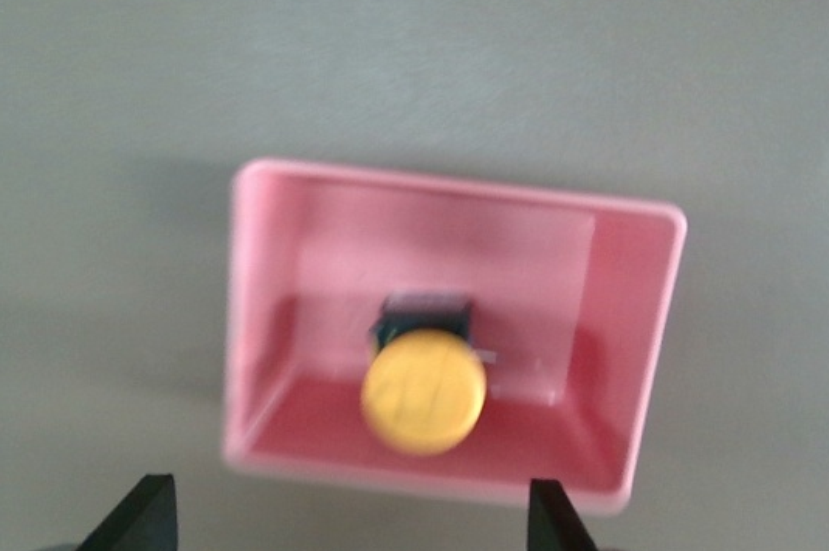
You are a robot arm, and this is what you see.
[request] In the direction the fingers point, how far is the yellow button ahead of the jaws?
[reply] 3.7cm
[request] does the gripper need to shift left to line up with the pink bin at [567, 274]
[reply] no
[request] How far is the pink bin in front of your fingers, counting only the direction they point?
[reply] 10.5cm
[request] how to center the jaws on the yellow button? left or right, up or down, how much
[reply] 2.1cm right, 2.1cm up
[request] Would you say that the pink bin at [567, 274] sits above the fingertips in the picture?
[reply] yes
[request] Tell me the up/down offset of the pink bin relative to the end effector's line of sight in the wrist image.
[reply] 4.9cm up
